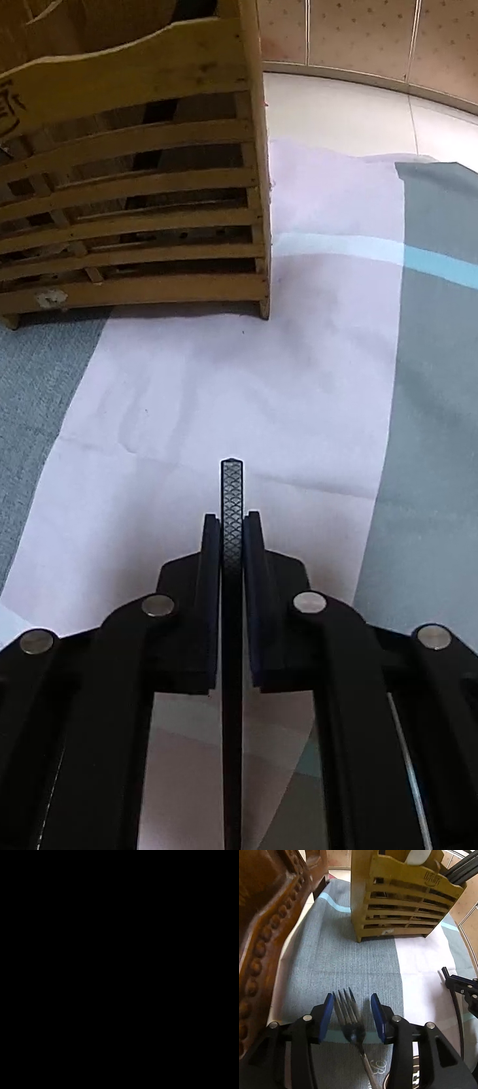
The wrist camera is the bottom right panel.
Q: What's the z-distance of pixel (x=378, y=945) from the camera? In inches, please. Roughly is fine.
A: ~7 in
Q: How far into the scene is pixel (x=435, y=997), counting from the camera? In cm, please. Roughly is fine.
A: ~15 cm
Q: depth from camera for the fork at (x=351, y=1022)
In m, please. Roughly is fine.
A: ~0.12 m
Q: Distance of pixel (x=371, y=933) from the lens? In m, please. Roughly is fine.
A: ~0.16 m
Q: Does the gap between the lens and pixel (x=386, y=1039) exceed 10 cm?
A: nope
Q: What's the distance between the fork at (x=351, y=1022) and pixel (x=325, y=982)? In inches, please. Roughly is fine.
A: ~2 in
